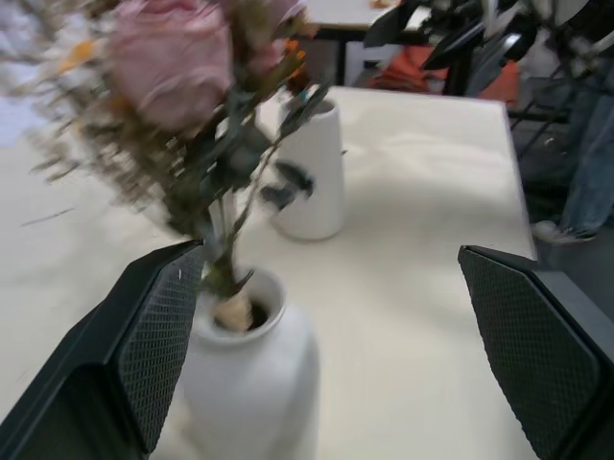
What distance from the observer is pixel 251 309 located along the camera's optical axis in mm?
195

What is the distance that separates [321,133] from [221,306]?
0.705ft

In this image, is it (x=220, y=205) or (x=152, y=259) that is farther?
(x=220, y=205)

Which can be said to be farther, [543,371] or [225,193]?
[225,193]

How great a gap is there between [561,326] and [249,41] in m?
0.121

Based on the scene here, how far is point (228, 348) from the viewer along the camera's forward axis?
0.559 ft

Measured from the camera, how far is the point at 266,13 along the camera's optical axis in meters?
0.125

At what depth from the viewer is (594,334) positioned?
61 mm

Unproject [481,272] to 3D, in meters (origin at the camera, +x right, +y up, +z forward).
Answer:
(0.043, -0.010, 0.093)

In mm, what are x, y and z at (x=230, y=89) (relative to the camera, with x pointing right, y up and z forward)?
(-26, 49, 130)

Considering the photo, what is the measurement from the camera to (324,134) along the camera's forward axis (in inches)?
13.57

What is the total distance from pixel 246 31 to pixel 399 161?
1.487 feet

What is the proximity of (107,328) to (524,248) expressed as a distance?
0.426 meters

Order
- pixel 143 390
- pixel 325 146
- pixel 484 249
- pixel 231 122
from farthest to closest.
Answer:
pixel 325 146 → pixel 231 122 → pixel 484 249 → pixel 143 390

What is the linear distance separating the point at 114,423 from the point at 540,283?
82 millimetres

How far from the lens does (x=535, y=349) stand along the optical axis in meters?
0.071

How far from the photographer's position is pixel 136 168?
0.134 metres

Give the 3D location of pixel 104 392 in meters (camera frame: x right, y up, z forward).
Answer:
(-0.032, -0.025, 0.059)

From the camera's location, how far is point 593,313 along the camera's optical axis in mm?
65

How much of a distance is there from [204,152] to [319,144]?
0.228 m

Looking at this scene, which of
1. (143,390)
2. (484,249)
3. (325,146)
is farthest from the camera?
(325,146)

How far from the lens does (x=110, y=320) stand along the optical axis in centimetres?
6.3

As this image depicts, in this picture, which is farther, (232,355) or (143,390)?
(232,355)
